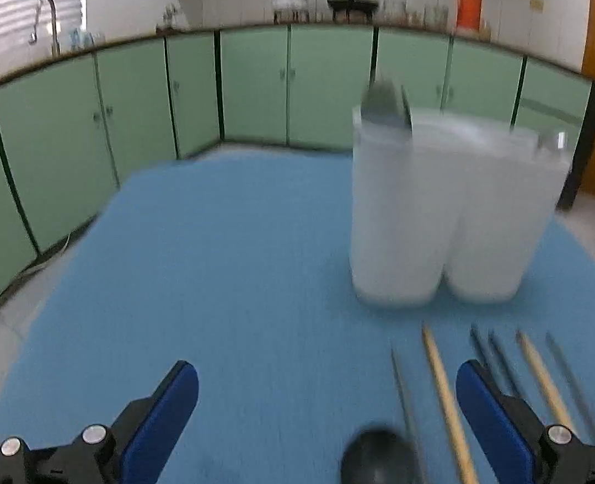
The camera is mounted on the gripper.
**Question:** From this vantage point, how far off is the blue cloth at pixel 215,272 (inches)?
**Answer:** about 10.5 inches

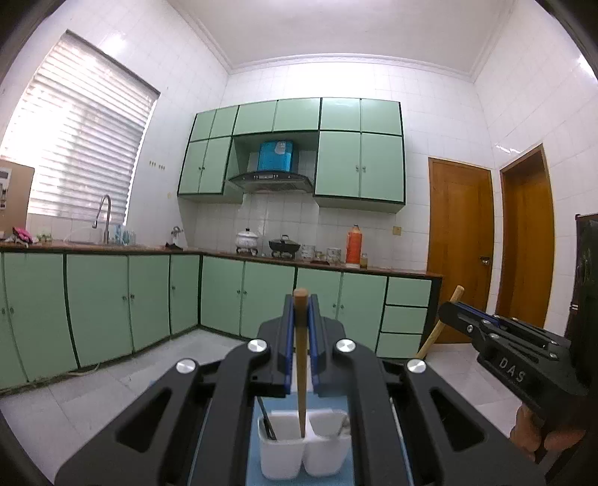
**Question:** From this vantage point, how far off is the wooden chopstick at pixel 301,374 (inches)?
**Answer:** about 5.4 inches

